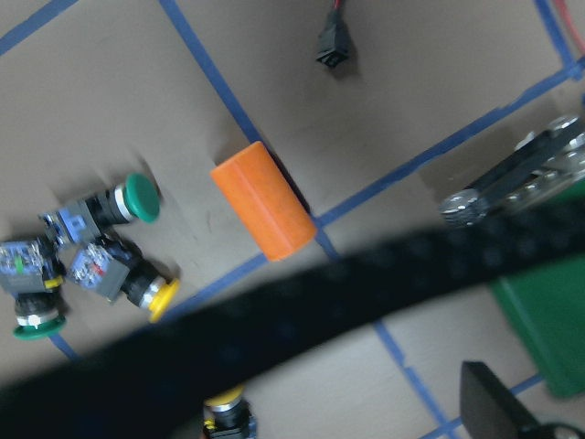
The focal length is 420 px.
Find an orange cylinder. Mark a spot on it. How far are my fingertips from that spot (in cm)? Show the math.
Where the fingertips would meet: at (327, 373), depth ≈ 16.0 cm
Orange cylinder: at (250, 180), depth ≈ 30.4 cm
Ahead = object depth − fingertip depth = 30.4 − 16.0 = 14.4 cm
Right of the fingertips ≈ -4.4 cm
Down from the fingertips ≈ -8.7 cm
Total distance = √(ahead² + right² + down²) = √(14.4² + (-4.4)² + (-8.7)²) = 17.4 cm
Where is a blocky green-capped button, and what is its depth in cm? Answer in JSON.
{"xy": [141, 196], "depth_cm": 31.0}
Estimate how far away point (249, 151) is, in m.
0.30
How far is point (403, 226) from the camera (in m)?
0.36
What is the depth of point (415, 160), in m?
0.34
